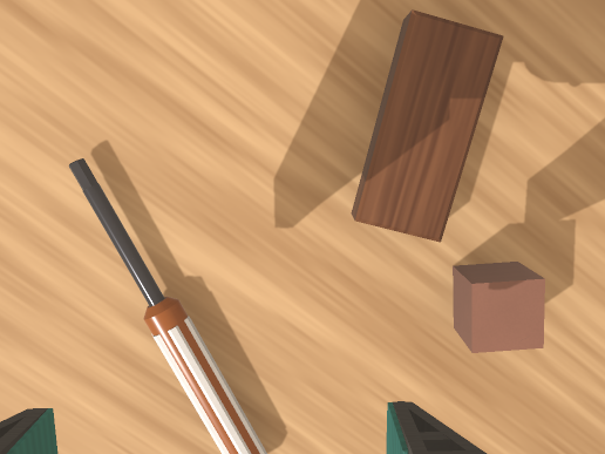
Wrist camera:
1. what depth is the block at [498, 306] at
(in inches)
Close to 7 inches.
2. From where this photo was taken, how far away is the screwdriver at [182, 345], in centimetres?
I'd say 20 centimetres.
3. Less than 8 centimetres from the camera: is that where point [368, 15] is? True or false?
false
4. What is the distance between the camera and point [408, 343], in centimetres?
The depth is 22 centimetres.
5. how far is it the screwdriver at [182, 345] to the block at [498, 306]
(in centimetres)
It comes to 11 centimetres.
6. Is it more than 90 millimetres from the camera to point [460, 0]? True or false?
true
